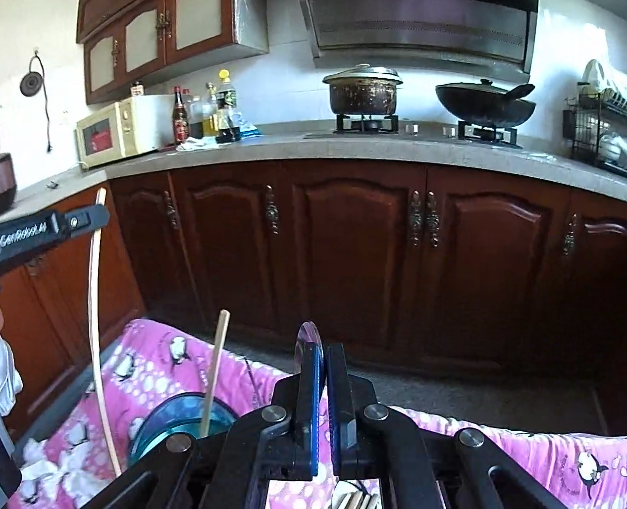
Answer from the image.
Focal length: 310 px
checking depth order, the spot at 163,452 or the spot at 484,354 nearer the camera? the spot at 163,452
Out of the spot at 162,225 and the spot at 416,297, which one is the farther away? the spot at 162,225
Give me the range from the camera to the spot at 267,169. 818 mm
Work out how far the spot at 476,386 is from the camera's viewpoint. 910 mm
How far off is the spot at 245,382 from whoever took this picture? 354 mm
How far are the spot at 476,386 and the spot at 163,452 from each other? 1134 mm
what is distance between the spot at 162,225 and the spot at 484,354 1212 mm
